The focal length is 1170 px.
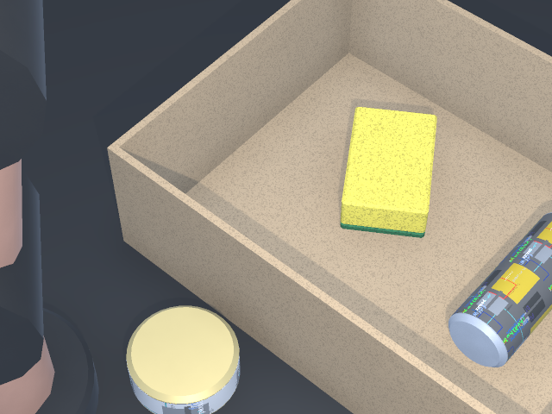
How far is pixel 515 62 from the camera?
968mm

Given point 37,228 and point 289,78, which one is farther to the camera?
point 289,78

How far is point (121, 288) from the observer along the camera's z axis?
95.3cm

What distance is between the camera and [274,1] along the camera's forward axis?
1162 millimetres

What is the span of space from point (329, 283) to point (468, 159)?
0.181 m

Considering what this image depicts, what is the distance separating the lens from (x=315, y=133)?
1.052 metres

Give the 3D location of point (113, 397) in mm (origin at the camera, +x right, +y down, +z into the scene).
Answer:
(-124, 145, 893)

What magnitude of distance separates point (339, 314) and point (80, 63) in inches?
17.32

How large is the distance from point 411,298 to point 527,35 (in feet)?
1.084

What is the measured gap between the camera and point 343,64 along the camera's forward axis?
1.104 m

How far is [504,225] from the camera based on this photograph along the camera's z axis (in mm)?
988

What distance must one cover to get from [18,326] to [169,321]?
0.200 meters

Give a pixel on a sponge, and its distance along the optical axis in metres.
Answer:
(389, 172), 0.976 metres

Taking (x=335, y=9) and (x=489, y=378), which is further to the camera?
(x=335, y=9)

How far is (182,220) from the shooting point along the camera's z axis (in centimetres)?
87.7

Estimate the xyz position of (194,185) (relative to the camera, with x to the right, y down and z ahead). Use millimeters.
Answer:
(-71, -19, 1014)

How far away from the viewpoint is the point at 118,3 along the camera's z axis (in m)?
1.162

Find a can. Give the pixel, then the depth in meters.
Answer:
(184, 361), 0.871 meters
